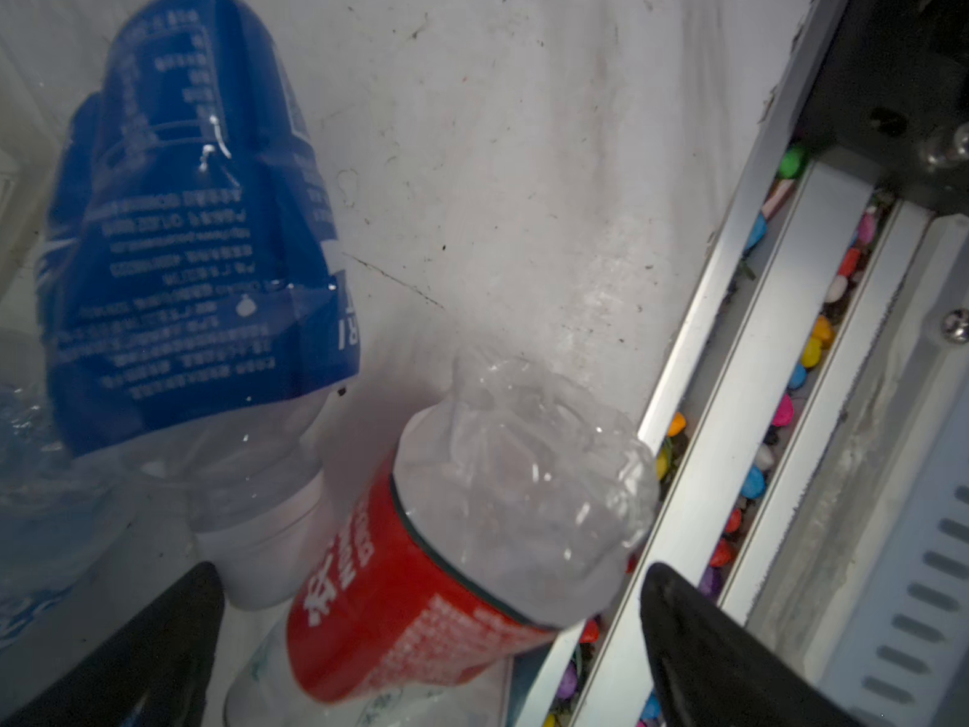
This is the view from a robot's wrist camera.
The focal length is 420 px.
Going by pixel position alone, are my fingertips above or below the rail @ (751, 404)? The fingertips appear below the rail @ (751, 404) in the photo.
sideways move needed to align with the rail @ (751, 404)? It comes to 0.104 metres right.
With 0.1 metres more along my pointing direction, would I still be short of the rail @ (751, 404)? Nope.
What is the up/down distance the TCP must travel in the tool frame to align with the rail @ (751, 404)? That's 0.013 metres up, gripper frame.
